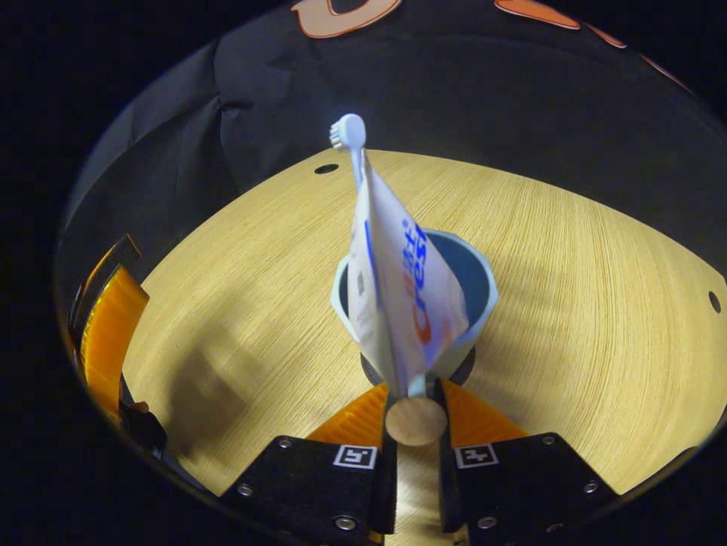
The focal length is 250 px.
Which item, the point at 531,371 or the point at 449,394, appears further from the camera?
the point at 531,371

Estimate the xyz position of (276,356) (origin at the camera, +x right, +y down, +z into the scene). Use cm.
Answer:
(-9.1, 9.2, 23.0)

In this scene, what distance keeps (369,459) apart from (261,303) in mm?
269

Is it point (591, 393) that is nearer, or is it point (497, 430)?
point (497, 430)

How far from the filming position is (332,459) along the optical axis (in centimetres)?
5.8

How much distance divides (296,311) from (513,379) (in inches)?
9.05

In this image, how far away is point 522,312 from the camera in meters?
0.200

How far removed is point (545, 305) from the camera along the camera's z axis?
0.196 metres

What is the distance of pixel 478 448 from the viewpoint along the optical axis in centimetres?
5.6

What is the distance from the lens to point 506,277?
236mm

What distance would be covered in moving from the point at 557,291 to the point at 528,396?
0.432 feet

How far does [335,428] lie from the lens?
0.264 ft

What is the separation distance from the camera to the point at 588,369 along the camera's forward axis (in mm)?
135

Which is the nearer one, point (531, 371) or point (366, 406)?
point (366, 406)

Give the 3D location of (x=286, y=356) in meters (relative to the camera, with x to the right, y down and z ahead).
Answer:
(-0.079, 0.090, 0.228)

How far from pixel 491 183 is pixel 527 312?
0.291 metres

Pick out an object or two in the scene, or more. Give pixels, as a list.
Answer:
- dark round coaster (372, 373)
- pale blue cup (482, 303)
- toothpaste tube (399, 303)
- white toothbrush (348, 136)

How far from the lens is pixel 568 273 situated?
212 millimetres
